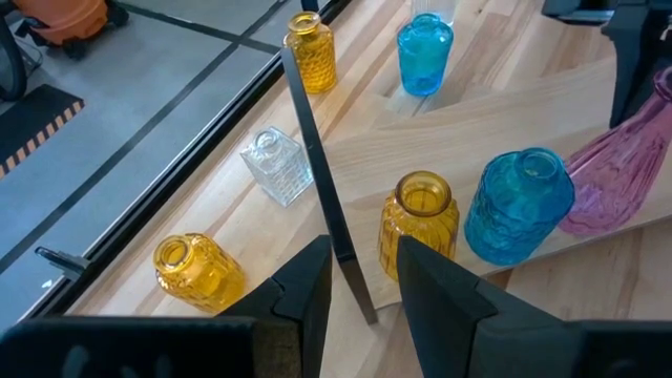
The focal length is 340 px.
Q: how wide the teal-blue vase at (523, 198) is? Roughly is fine.
A: ~6cm
Q: what depth is the yellow vase at (309, 38) at
Roughly is fine.
A: ~45cm
